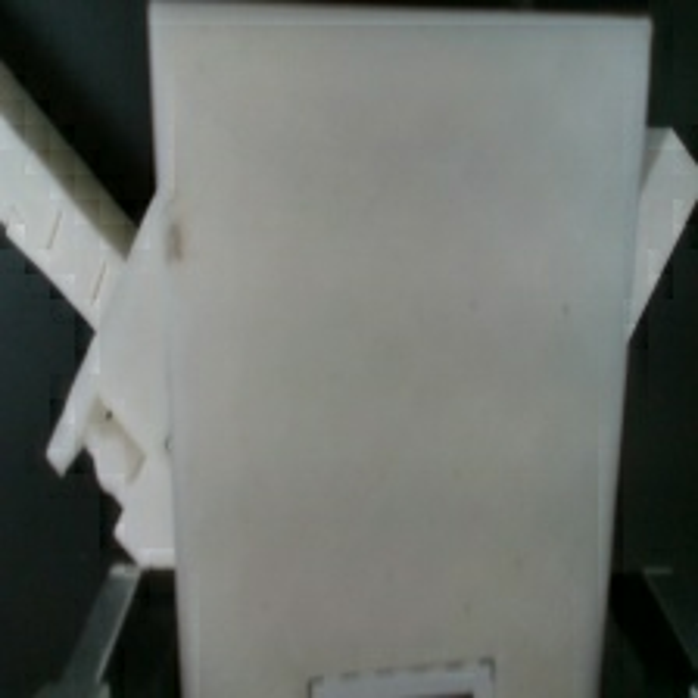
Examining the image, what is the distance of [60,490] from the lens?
0.238m

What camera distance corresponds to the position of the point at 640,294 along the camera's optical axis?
0.674ft

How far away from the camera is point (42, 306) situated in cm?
22.4

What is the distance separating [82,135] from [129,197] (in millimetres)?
24

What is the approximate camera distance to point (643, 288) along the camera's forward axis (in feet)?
0.672

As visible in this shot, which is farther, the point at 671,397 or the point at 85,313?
the point at 671,397

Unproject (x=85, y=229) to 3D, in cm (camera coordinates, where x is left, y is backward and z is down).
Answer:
(10.6, -19.6, -2.6)

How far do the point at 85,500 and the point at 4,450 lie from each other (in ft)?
0.126

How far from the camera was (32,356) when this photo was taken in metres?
0.227

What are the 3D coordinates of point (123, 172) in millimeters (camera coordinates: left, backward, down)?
(102, -217, -42)

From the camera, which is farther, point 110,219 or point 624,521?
point 624,521

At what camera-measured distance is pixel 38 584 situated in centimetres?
24.4

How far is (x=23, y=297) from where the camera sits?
0.730ft

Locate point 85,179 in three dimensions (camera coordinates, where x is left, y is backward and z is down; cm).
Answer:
(11.3, -20.7, -3.9)

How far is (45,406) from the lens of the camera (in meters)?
0.231

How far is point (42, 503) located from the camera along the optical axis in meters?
0.238

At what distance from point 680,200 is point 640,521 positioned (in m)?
0.099

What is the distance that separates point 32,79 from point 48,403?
8.2cm

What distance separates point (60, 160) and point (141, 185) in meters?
0.031

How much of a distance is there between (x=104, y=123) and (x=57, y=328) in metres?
0.058
